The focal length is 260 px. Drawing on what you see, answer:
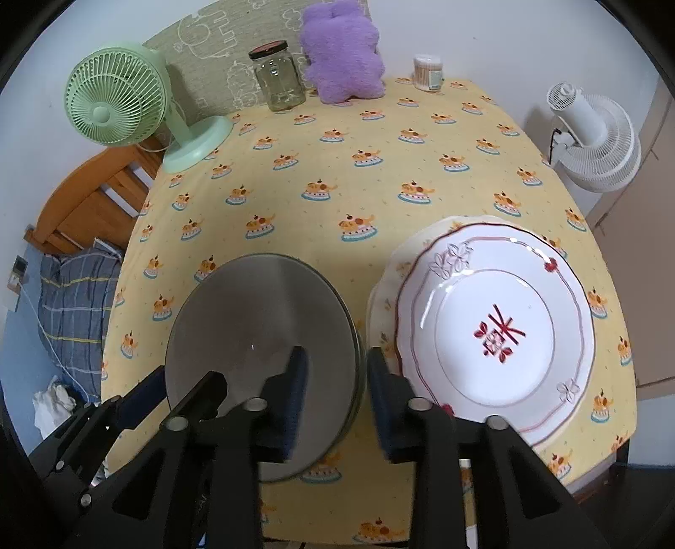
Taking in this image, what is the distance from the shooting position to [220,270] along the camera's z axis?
0.504 ft

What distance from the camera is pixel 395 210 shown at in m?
0.268

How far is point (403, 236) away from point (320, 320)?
6.40 inches

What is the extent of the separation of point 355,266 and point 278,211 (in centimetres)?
12.3

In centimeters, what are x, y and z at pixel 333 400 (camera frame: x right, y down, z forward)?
(-0.1, 5.1, 11.2)

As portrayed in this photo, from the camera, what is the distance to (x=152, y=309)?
0.279 meters

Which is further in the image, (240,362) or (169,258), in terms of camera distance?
(169,258)

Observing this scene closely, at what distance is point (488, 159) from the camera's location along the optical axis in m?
0.278

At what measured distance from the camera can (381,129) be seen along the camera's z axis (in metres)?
0.330

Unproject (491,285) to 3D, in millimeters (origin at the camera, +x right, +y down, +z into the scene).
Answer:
(131, -3, 190)

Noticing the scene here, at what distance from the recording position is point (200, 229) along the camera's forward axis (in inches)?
12.38

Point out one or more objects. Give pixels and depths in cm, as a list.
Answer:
- cream plate (382,295): 19.1 cm
- grey bowl (252,320): 15.3 cm

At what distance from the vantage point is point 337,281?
24.7 cm

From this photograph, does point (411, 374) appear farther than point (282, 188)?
No

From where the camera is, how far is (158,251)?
12.48 inches

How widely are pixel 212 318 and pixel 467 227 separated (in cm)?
20.2

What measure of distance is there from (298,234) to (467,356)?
207 mm
